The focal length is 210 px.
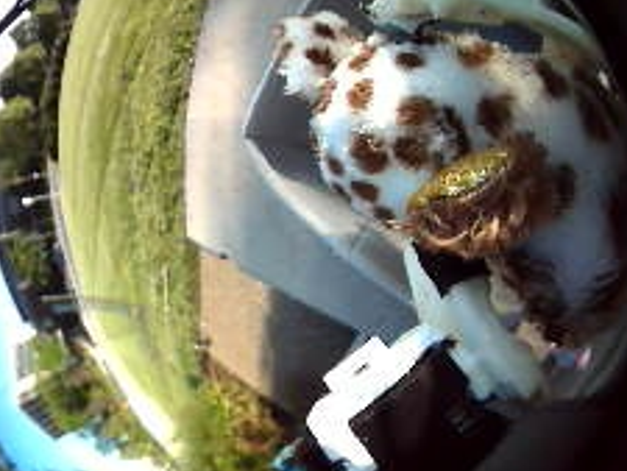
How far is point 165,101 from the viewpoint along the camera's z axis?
1047 mm

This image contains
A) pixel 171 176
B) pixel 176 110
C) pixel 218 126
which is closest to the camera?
pixel 218 126

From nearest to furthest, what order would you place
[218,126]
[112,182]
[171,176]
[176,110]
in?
1. [218,126]
2. [176,110]
3. [171,176]
4. [112,182]

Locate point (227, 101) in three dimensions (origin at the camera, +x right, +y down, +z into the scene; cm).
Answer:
(-14.4, -24.5, 32.0)

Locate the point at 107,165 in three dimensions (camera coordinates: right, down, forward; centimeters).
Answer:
(-244.1, -87.6, 171.1)

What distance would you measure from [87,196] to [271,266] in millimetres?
4183

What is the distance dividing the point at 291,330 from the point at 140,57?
2.482 meters

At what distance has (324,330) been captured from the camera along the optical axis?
1074 mm

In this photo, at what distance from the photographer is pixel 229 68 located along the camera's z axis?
0.981 feet

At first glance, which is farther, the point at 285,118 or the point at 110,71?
the point at 110,71

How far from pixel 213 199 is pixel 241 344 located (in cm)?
138.3

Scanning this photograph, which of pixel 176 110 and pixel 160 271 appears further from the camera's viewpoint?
pixel 160 271

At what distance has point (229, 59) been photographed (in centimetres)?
29.4

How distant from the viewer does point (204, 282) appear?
1.403m

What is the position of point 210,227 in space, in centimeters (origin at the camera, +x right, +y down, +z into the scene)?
(-22.2, -1.8, 42.6)

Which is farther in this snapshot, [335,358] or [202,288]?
[202,288]

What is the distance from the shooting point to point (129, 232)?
1.759m

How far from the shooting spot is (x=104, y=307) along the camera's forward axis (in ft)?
3.828

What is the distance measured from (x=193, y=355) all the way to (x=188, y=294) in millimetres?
877

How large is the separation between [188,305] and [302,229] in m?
1.669

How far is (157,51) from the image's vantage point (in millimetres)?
959

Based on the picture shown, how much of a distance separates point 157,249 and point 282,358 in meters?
1.389

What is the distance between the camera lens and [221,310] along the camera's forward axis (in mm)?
1400
